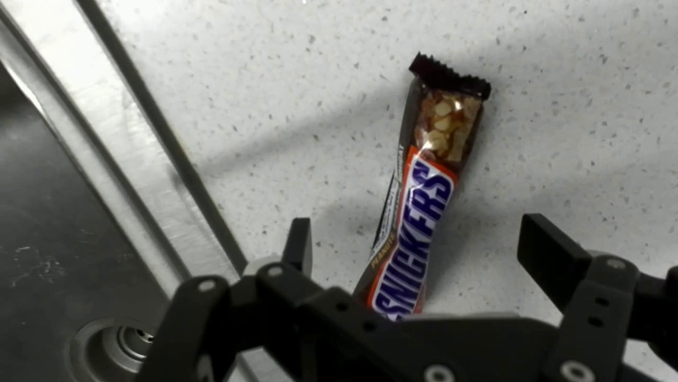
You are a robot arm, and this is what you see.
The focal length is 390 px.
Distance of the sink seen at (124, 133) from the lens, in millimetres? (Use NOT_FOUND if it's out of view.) 170
